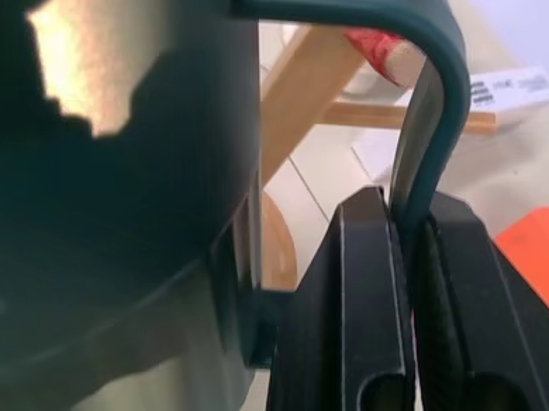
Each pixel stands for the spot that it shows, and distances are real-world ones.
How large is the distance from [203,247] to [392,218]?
0.091ft

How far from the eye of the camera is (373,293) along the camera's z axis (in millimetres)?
66

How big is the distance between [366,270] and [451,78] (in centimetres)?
2.6

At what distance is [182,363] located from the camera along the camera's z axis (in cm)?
9.6

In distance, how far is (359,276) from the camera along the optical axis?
0.224ft

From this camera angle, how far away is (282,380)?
0.062 metres

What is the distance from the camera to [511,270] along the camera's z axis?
0.069 meters

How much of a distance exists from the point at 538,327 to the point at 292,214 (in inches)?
11.62

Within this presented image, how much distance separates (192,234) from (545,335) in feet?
0.154

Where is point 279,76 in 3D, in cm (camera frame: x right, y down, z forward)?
(0.2, -4.4, 18.9)

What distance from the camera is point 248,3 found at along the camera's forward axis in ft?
0.211

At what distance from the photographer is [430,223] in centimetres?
7.7

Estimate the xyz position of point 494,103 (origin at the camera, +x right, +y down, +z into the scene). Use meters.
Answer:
(0.160, -0.074, 0.387)

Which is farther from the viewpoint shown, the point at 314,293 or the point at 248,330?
the point at 248,330

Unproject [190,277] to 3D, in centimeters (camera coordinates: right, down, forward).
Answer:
(-1.2, 1.0, 8.4)

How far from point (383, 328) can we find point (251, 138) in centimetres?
3.5

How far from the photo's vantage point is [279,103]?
0.648 ft

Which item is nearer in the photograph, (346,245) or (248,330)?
(346,245)

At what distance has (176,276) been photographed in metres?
0.082

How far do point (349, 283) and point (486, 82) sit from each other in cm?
37.4
